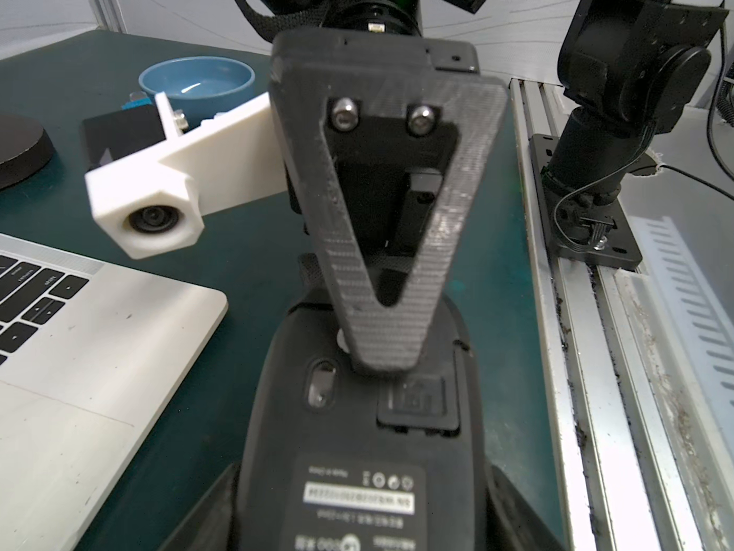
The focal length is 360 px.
In the direction the fingers point, how far is the silver laptop @ <27, 417> ahead of the jaws? (in cm) Digits only.
6.2
What is the two-direction offset between the gripper axis and the black mouse @ <356, 471>? (in cm)
left 0.2; up 2.2
does the gripper need to shift left to line up with the silver laptop @ <27, 417>
True or false?
true
Depth of the black mouse @ <356, 471> from the viewer? (in cm) Digits only.
7.5
